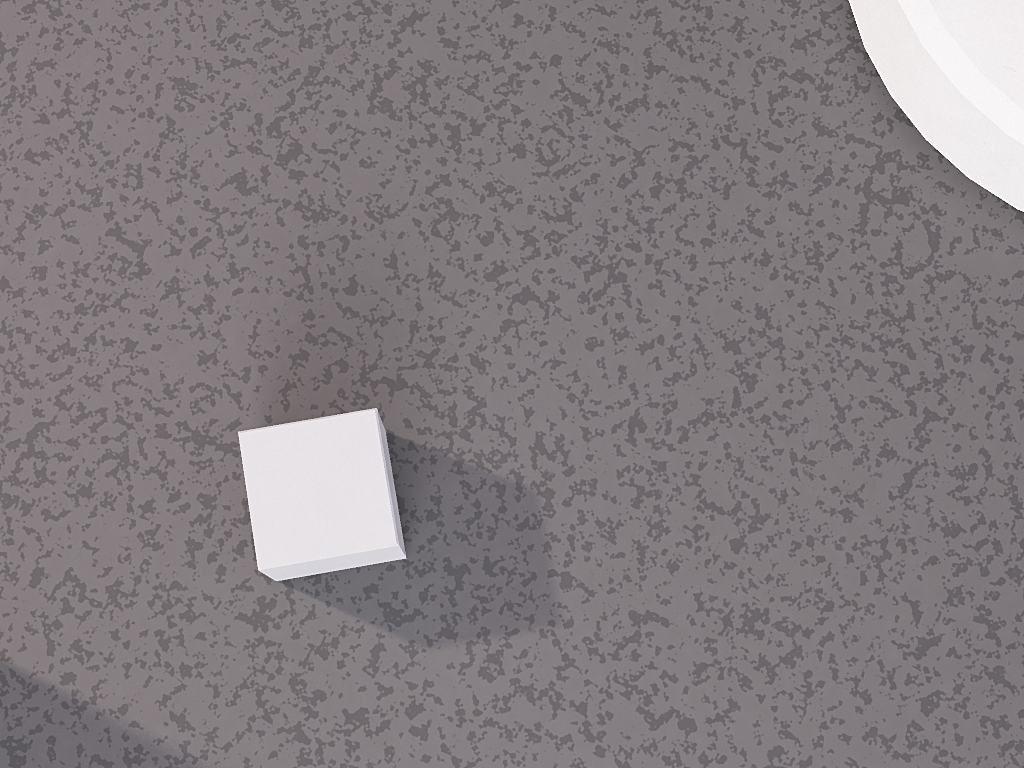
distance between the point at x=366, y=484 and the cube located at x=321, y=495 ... 9 mm
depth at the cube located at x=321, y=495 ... 314 mm
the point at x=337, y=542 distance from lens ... 313 mm
